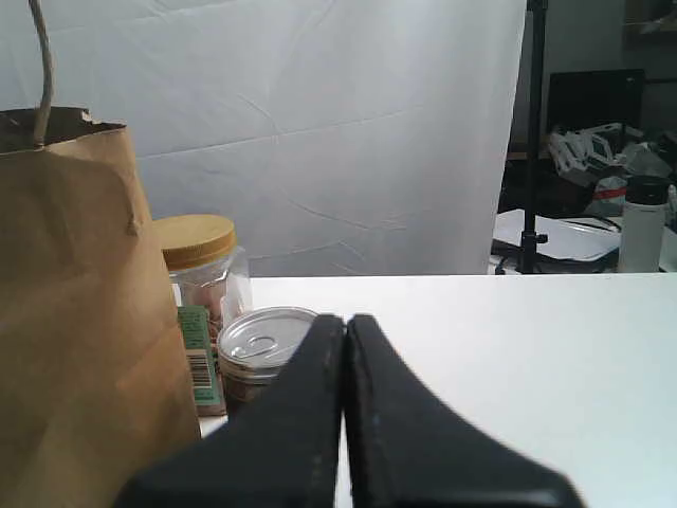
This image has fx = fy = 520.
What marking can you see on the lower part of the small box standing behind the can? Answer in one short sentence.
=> It has a barcode with dark vertical lines on a pale background.
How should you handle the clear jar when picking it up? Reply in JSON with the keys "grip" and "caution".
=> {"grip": "close gently around the sides of the jar", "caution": "avoid lifting by the lid, as it may come loose"}
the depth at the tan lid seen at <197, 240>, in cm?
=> 43.4
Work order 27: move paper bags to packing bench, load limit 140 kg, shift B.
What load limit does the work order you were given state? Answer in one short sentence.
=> The work order states a load limit of 140 kg.
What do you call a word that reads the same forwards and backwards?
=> A palindrome
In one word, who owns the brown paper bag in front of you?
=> Unknown
